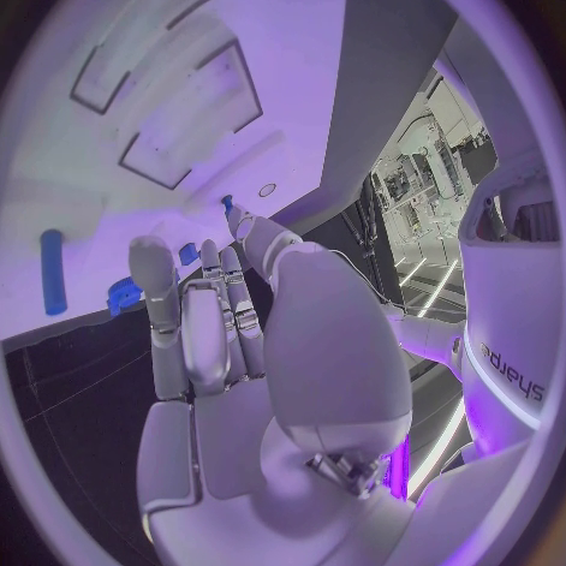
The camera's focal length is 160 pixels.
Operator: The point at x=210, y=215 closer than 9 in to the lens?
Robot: yes
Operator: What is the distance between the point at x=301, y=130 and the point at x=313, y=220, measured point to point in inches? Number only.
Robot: 16.2
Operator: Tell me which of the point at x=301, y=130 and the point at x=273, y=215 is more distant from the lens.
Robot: point at x=273, y=215
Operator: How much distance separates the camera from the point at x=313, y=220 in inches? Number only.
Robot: 20.3
